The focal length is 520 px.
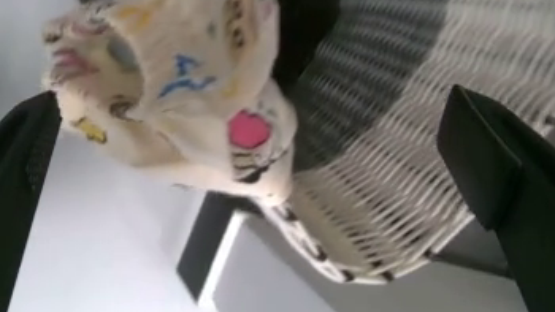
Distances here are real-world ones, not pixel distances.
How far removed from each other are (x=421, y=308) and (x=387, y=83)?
0.994 ft

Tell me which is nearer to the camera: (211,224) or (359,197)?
(359,197)

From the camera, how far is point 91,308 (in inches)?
30.05

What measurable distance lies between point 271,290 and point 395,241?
269 mm

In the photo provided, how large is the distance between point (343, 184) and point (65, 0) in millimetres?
418

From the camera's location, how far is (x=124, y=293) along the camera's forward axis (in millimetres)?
781

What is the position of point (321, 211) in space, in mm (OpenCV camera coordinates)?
(34, 45, 434)

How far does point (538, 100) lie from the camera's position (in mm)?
394

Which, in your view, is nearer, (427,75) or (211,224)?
(427,75)

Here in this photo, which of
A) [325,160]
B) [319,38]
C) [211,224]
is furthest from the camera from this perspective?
[211,224]

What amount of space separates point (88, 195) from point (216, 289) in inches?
8.81

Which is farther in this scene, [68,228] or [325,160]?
[68,228]

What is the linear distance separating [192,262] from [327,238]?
1.407ft

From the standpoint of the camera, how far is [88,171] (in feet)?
2.282

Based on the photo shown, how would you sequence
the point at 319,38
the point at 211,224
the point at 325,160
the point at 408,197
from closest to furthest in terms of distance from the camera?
the point at 408,197
the point at 325,160
the point at 319,38
the point at 211,224

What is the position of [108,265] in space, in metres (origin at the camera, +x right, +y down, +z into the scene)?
(-0.254, 0.163, 0.752)

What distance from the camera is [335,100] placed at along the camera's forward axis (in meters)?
0.552

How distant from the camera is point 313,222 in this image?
16.21 inches

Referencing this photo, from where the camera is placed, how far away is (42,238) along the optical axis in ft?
2.245

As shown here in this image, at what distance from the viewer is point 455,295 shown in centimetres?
79.2

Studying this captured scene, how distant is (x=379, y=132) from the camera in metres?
0.487

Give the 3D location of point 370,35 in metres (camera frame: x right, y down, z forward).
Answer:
(0.097, -0.130, 0.556)

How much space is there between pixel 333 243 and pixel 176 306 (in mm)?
519
